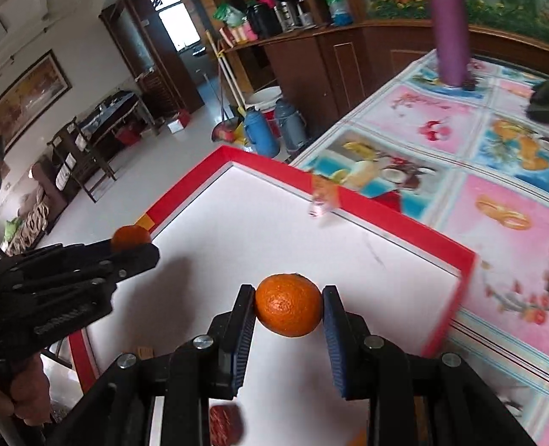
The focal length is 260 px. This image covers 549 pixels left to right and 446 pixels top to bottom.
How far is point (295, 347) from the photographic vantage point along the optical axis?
0.15 meters

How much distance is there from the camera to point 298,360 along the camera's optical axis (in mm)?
142

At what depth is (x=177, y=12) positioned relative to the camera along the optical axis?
3.64 metres

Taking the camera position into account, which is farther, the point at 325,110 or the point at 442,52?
the point at 325,110

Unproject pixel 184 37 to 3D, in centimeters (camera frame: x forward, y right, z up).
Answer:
(394.8, -180.6, 360.2)

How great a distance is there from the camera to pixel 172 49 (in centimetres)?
269.4

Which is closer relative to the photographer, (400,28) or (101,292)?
(101,292)

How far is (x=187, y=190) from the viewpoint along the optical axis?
0.871ft

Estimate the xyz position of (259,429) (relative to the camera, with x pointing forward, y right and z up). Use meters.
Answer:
(0.118, -0.010, -0.120)

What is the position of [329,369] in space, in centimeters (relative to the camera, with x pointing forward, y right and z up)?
(13.2, 3.1, -8.5)

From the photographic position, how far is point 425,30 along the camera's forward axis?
771mm

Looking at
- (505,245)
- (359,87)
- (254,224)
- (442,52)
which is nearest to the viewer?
(505,245)

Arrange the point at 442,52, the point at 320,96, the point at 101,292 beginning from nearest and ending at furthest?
the point at 101,292
the point at 442,52
the point at 320,96

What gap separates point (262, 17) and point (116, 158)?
3.15 meters

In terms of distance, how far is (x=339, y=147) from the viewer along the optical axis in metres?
0.26

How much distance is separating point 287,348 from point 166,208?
186 mm

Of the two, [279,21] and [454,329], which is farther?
[279,21]

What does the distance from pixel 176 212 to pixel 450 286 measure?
257mm

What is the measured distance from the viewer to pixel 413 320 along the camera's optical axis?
0.13 meters

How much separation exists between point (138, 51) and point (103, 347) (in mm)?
4601

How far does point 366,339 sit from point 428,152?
0.738ft

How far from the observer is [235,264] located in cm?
20.3

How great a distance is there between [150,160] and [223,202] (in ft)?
9.13
